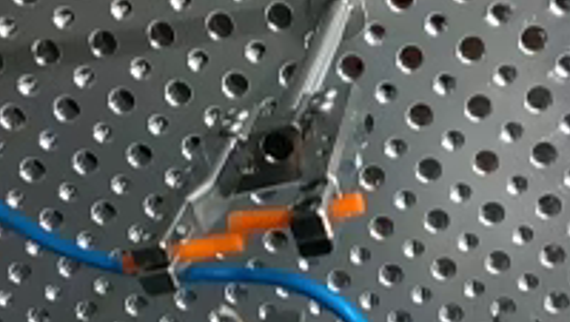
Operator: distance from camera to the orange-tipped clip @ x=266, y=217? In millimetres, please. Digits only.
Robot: 133
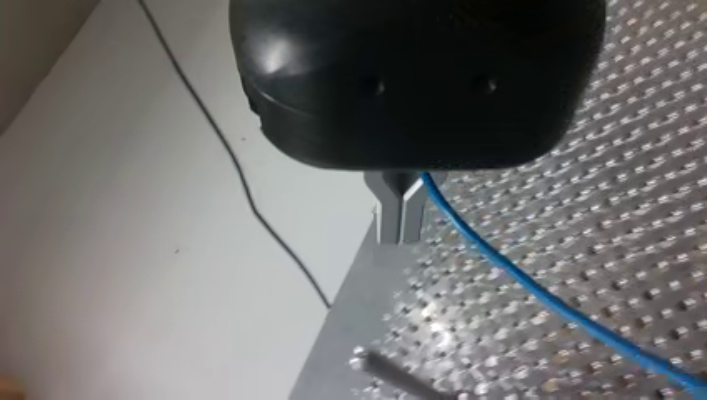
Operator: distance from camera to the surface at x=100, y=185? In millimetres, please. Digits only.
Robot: 1690
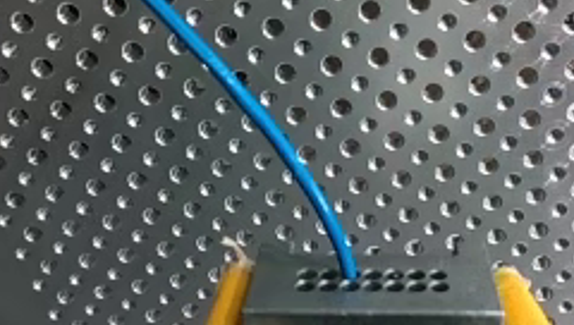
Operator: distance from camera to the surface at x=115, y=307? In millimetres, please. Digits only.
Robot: 382
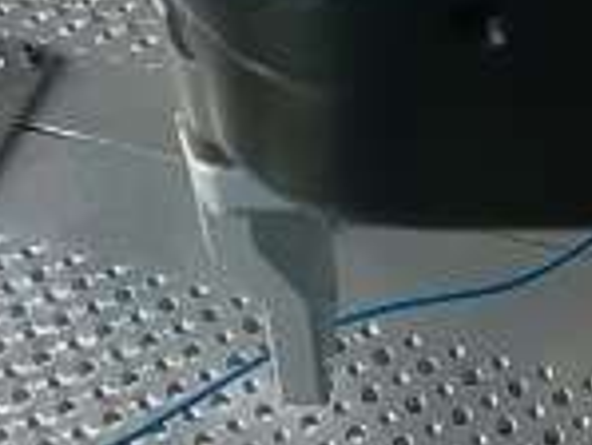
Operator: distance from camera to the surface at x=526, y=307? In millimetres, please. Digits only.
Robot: 529
